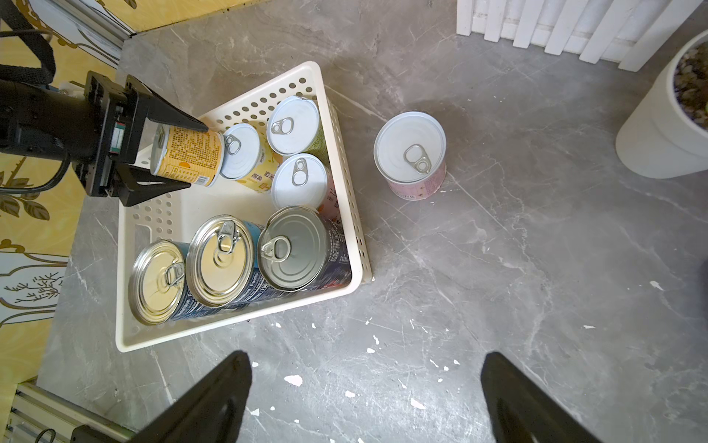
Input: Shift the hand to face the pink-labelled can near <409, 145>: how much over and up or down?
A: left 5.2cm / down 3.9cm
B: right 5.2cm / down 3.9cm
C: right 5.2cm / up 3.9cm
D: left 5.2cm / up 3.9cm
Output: C: right 5.2cm / up 3.9cm
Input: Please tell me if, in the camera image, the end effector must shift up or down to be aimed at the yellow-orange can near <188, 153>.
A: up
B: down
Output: A: up
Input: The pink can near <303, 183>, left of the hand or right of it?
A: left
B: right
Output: A: left
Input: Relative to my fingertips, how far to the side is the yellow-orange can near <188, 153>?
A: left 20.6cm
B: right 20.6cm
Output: A: left 20.6cm
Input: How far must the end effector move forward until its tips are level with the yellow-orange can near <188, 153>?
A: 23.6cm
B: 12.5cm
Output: A: 23.6cm
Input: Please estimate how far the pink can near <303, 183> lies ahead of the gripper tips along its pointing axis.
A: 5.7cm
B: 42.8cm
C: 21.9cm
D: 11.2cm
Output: C: 21.9cm
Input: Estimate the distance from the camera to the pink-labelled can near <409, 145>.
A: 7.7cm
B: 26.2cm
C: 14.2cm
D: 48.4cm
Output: B: 26.2cm
